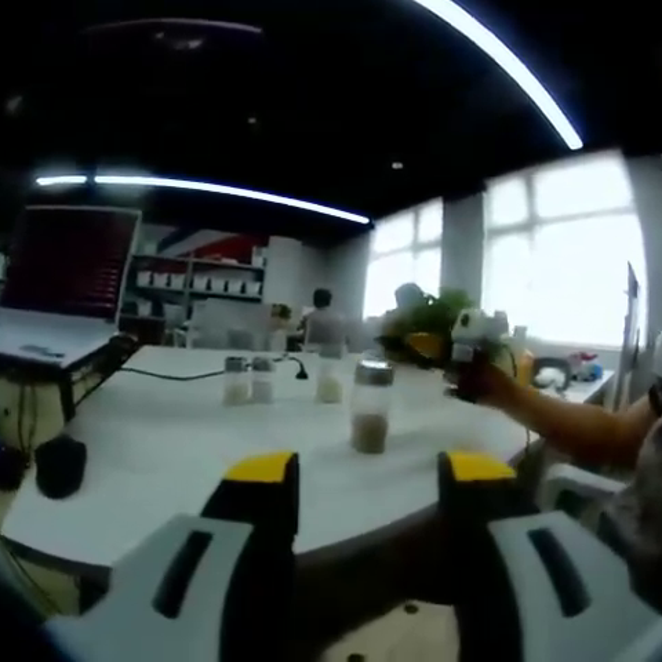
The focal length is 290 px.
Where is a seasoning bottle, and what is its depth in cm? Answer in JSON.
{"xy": [373, 375], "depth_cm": 37.0}
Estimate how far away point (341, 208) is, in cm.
425.4
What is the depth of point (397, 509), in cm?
24.1
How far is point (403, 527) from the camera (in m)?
0.226
